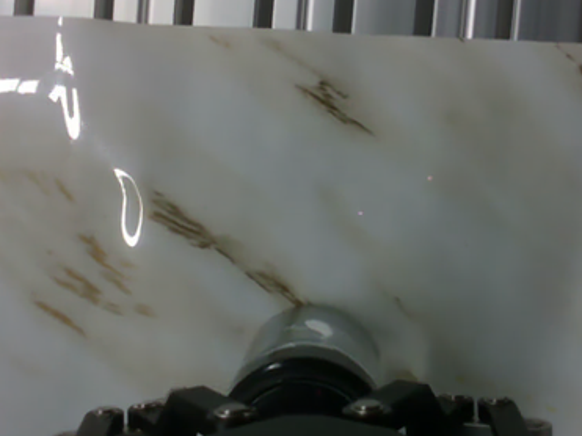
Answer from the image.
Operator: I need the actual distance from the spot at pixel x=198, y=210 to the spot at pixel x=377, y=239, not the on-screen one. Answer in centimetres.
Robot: 9.2 cm.
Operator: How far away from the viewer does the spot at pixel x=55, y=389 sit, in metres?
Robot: 0.368 m.
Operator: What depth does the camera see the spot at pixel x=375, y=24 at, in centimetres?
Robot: 35.5 cm.
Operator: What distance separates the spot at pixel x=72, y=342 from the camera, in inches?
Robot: 14.4 in.
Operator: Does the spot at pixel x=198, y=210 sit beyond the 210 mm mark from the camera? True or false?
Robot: True.
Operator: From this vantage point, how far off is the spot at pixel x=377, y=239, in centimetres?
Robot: 35.6 cm.
